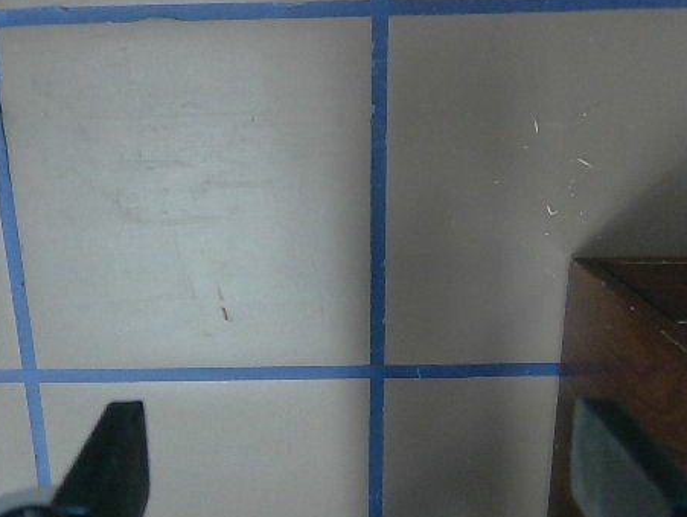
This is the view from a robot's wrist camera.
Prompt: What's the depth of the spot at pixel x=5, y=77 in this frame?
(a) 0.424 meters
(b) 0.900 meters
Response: (a) 0.424 meters

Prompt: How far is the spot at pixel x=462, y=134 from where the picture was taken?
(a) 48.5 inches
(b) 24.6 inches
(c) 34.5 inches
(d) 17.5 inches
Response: (d) 17.5 inches

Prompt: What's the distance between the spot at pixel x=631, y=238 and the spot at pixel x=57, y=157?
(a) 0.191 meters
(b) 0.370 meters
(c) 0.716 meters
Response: (b) 0.370 meters

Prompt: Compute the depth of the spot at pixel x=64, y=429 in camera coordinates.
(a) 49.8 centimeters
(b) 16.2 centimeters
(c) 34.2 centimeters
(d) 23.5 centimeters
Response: (a) 49.8 centimeters

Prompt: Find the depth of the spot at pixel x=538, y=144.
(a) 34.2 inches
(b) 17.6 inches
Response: (b) 17.6 inches

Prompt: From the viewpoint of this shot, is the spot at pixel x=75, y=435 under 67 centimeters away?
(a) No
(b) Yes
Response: (b) Yes

